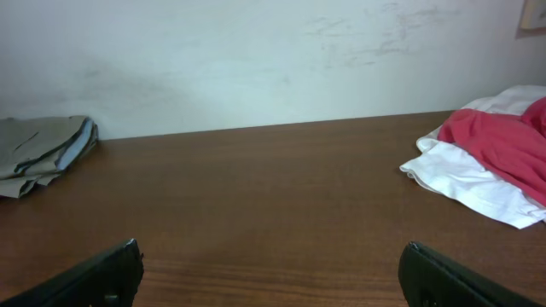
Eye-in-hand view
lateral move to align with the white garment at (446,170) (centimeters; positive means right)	24.0
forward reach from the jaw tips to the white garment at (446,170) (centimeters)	26.3
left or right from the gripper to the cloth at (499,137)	right
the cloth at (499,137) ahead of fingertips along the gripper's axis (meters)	0.296
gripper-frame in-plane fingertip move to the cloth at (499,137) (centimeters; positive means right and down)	32.5, 7.2
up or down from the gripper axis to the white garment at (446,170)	down
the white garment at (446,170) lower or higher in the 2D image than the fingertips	higher
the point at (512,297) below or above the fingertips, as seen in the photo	below
